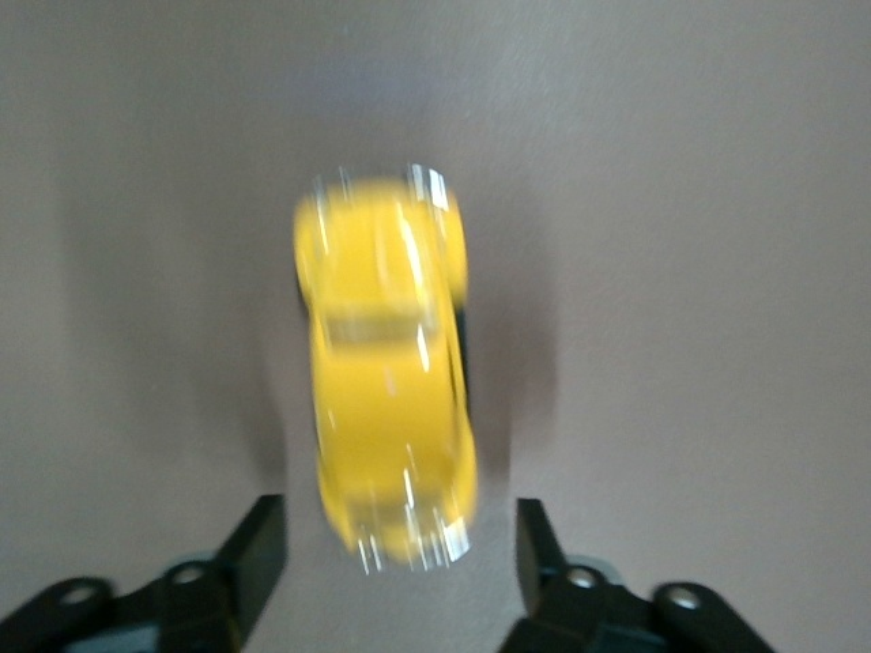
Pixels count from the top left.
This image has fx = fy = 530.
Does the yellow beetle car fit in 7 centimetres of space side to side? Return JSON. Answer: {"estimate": true}
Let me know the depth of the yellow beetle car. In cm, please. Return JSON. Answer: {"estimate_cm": 12.3}
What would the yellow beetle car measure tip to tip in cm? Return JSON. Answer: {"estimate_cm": 12.0}
